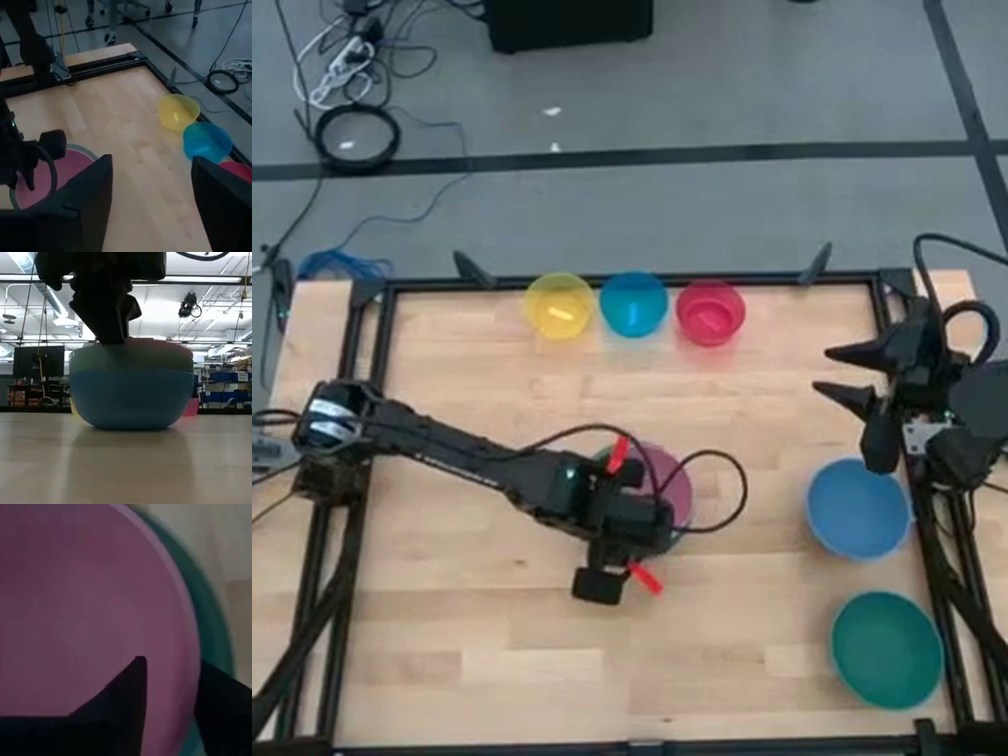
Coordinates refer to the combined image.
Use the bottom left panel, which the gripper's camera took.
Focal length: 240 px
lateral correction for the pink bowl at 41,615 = left 7 centimetres
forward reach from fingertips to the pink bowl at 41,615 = 4 centimetres
